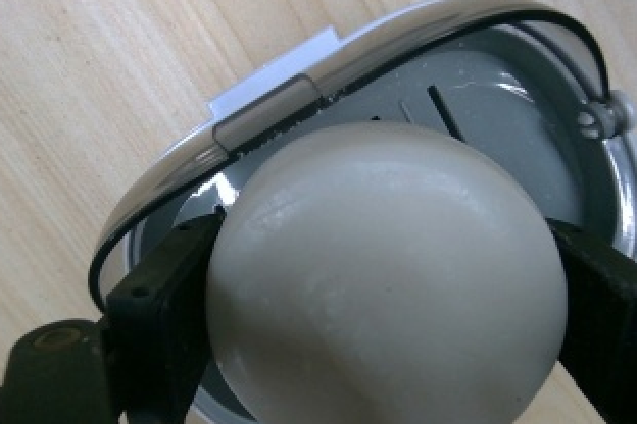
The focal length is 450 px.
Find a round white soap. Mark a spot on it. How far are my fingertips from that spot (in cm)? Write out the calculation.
Where the fingertips would meet: pixel (371, 241), depth ≈ 11.2 cm
Round white soap: pixel (386, 280), depth ≈ 6.9 cm
Ahead = object depth − fingertip depth = 6.9 − 11.2 = -4.3 cm
Right of the fingertips ≈ -0.1 cm
Down from the fingertips ≈ 0.4 cm
Distance = √(ahead² + right² + down²) = √((-4.3)² + (-0.1)² + 0.4²) = 4.3 cm
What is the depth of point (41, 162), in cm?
15.1
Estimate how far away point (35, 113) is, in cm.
14.6
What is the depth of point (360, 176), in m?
0.068
